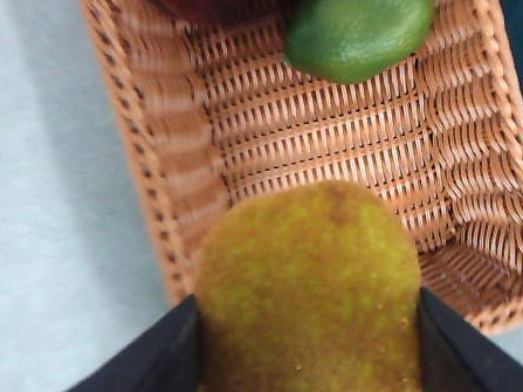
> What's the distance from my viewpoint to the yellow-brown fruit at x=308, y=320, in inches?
The camera is 4.4 in from the yellow-brown fruit at x=308, y=320.
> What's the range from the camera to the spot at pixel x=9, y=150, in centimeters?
Somewhere near 33.4 cm.
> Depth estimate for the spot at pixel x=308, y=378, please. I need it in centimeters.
The spot at pixel x=308, y=378 sits about 10.9 cm away.
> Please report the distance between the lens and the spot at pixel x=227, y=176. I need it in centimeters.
Approximately 31.9 cm.
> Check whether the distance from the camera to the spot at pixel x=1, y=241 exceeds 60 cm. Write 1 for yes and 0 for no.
0
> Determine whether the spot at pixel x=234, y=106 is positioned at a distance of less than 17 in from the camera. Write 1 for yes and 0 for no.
1
